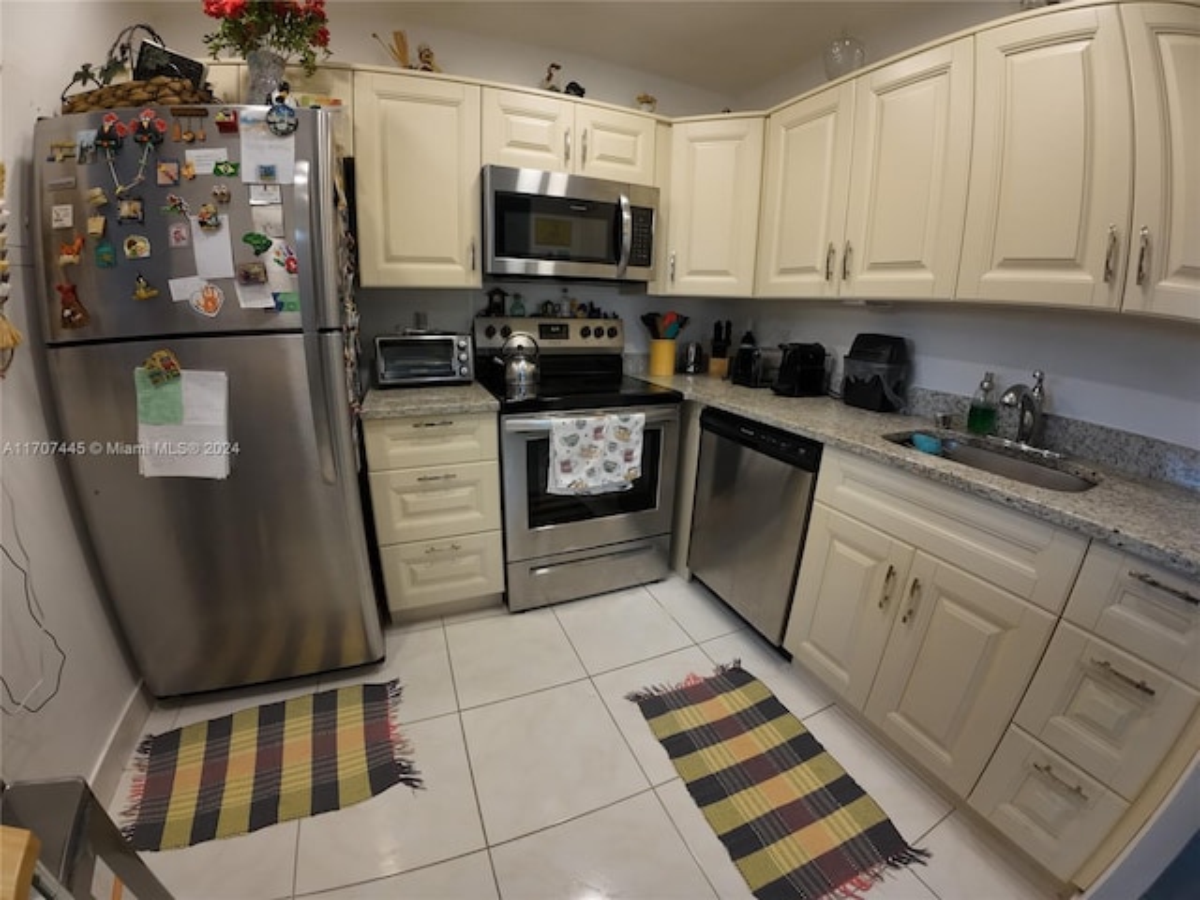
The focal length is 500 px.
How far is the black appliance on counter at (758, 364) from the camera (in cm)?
233.6
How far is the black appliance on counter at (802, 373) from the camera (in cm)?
211.3
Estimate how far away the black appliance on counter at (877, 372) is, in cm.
193.4
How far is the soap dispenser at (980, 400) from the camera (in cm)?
168.3
